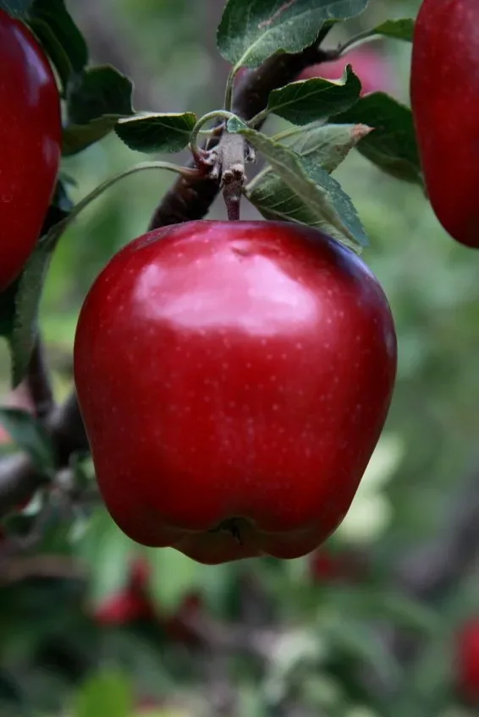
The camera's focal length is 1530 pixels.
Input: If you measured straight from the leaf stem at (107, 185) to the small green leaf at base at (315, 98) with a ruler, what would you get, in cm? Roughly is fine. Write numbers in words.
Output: Five centimetres
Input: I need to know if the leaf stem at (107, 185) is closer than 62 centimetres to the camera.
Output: Yes
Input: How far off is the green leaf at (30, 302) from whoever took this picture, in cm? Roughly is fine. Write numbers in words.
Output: Thirty-eight centimetres
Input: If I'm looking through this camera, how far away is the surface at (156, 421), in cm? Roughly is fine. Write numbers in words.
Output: Thirty-four centimetres
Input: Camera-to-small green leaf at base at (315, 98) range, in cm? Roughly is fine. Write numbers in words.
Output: Thirty-six centimetres
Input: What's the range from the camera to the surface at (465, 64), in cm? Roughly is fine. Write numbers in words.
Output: Thirty-four centimetres
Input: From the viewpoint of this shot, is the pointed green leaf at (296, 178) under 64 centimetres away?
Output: Yes
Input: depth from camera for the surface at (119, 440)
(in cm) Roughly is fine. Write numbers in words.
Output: Thirty-five centimetres
